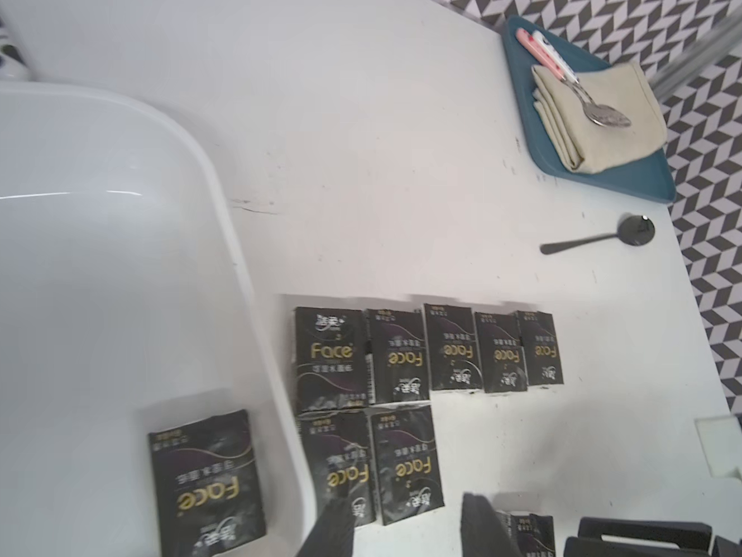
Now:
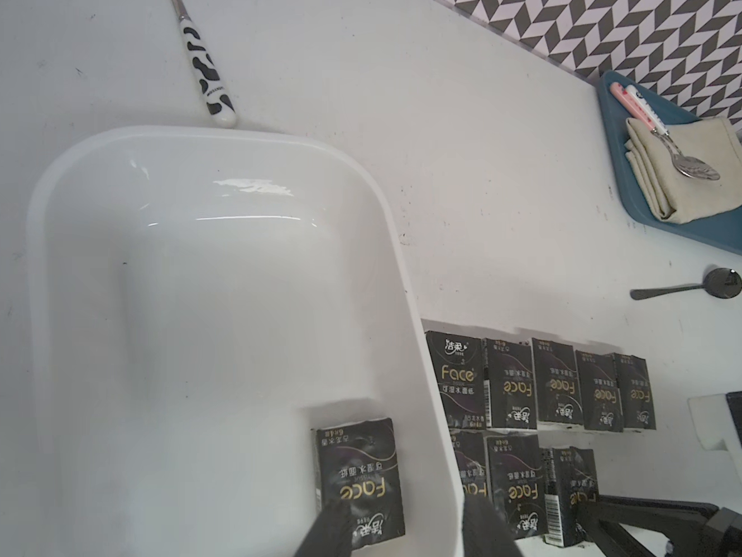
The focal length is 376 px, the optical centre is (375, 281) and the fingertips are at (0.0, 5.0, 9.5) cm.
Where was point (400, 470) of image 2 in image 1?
[259, 465]
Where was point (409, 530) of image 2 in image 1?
[271, 529]
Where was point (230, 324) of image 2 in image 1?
[32, 324]
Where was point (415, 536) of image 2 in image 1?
[275, 535]
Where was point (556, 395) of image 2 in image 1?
[451, 361]
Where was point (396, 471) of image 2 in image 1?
[253, 466]
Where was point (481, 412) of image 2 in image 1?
[362, 389]
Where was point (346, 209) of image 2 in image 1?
[170, 174]
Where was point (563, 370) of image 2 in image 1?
[458, 334]
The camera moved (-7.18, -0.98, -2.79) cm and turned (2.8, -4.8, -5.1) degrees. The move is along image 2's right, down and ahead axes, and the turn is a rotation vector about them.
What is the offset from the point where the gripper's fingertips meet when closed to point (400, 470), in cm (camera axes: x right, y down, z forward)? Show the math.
Same point in image 1: (259, 465)
Lens distortion: small
Without the rotation = (259, 465) rotated by (-2.8, 4.8, 5.1) degrees = (274, 474)
Disparity in x = 274 - 400 = -126 px
Pixels from centre = 274 - 375 = -101 px
Depth = (focal length × move right - pixels from centre × move ahead) / disparity = (376 × (-7.18) - (-101) × (-2.79)) / (-126) = (-2699.68 - 281.79) / (-126) = -2981.47 / (-126) = 23.7 cm
Right of the camera ≈ 1.5 cm
Down from the camera ≈ 11.1 cm
Offset = (right, down, depth) - fingertips = (1.5, 11.1, 23.7) - (0.0, 5.0, 9.5) = (1.5, 6.1, 14.2) cm
Between the fingers? no
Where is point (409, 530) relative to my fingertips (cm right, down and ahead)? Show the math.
Same point in image 1: (271, 529)
Lens distortion: small
Without the rotation = (271, 529) rotated by (-2.8, 4.8, 5.1) degrees = (279, 541)
Disparity in x = 279 - 409 = -130 px
Pixels from centre = 279 - 375 = -96 px
Depth = (focal length × move right - pixels from centre × move ahead) / disparity = (376 × (-7.18) - (-96) × (-2.79)) / (-130) = (-2699.68 - 267.84) / (-130) = -2967.52 / (-130) = 22.8 cm
Right of the camera ≈ 2.0 cm
Down from the camera ≈ 14.1 cm
Offset = (right, down, depth) - fingertips = (2.0, 14.1, 22.8) - (0.0, 5.0, 9.5) = (2.0, 9.1, 13.3) cm
Between the fingers? no
